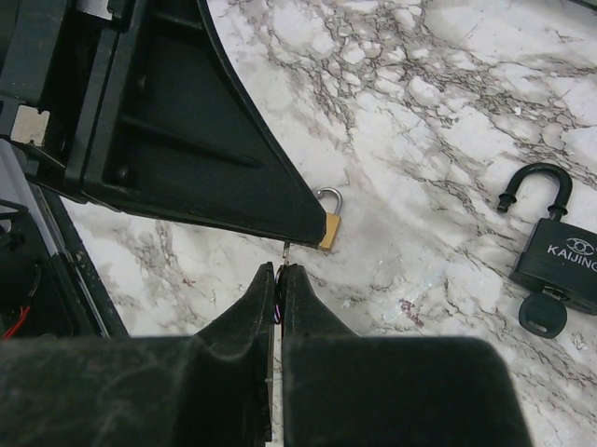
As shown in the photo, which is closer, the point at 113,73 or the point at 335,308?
the point at 113,73

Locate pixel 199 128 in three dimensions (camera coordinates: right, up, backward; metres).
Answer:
(-0.036, 0.034, -0.129)

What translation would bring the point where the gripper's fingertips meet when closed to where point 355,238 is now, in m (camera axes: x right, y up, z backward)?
(0.053, 0.008, -0.167)

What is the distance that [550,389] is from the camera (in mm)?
240

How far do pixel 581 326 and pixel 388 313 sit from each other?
0.425 feet

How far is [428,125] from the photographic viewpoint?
13.19 inches

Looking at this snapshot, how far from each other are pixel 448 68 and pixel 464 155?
9.8 centimetres

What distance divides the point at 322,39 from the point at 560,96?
245 millimetres

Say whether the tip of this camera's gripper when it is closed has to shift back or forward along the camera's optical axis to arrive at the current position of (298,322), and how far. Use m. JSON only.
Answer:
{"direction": "back", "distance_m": 0.064}

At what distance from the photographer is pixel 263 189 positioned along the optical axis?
0.447ft

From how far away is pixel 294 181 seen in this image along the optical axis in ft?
0.46

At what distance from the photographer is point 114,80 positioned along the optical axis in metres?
0.11

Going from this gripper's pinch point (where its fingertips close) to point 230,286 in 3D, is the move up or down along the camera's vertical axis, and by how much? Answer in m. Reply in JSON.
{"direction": "down", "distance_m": 0.036}

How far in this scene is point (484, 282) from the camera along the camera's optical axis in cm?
27.4

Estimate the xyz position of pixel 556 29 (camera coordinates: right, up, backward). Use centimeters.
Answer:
(23.5, 18.2, -33.3)

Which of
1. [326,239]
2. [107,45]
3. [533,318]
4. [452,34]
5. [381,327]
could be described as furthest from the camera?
[452,34]

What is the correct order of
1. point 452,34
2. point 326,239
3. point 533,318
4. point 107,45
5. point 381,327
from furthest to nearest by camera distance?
point 452,34 > point 326,239 > point 381,327 > point 533,318 > point 107,45

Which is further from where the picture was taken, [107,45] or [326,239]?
[326,239]

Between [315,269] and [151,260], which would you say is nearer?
[315,269]

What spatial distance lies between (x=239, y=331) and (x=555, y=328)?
0.24 meters

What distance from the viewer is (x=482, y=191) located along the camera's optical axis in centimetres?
29.9

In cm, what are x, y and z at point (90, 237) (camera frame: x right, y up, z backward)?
(-23.7, -1.2, -40.6)

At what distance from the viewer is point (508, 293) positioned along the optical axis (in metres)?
0.27

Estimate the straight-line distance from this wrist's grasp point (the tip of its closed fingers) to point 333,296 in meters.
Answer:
0.16

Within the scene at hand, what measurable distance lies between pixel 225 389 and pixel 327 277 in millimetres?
265

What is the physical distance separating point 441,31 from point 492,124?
0.12 meters

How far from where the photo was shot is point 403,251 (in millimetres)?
300
